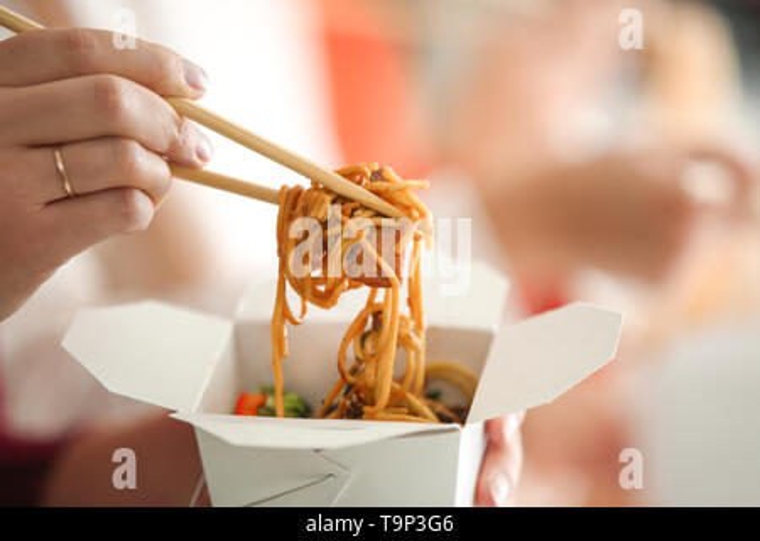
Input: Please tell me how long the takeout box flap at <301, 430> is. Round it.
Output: About 9 cm.
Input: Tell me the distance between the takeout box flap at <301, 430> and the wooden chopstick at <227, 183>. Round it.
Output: About 10 cm.
